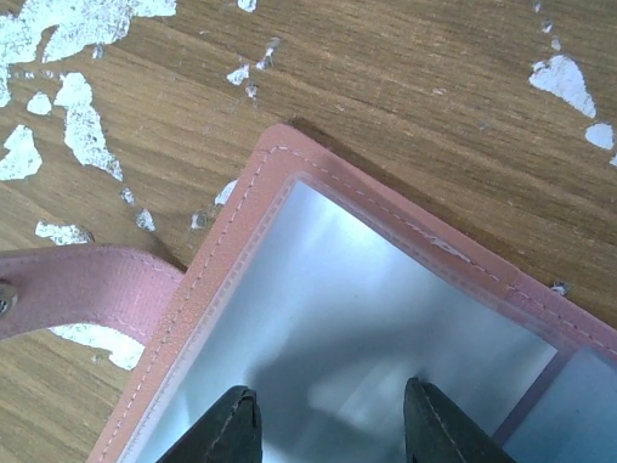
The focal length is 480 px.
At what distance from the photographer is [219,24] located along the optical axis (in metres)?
0.110

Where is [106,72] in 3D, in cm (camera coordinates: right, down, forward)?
(-5.0, -3.9, 12.1)

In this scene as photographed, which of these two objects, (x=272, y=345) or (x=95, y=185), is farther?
(x=95, y=185)

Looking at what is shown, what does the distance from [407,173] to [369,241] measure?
0.016 m

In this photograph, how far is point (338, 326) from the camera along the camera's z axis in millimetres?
96

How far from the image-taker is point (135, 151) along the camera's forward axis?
0.388 ft

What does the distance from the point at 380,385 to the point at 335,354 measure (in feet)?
0.036

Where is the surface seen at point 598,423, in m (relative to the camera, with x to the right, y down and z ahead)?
(0.050, 0.033, 0.078)

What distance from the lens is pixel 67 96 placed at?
12.5cm

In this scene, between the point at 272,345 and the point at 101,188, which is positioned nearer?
the point at 272,345

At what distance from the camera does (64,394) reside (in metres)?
0.128

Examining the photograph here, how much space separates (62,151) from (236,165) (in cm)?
5.1

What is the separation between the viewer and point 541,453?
0.267ft

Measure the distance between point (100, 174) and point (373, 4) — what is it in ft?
0.253

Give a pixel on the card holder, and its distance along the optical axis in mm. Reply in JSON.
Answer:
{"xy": [401, 213], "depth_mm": 95}

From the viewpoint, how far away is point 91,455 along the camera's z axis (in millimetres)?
124

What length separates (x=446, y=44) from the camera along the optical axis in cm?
9.3
